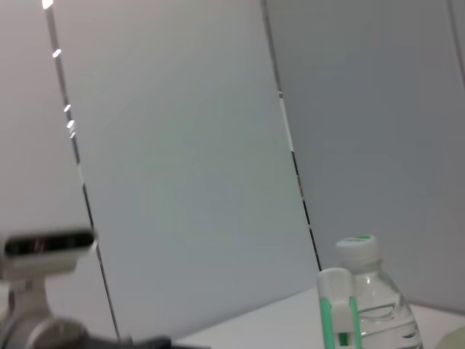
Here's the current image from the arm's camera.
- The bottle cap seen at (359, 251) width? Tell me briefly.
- 29 mm
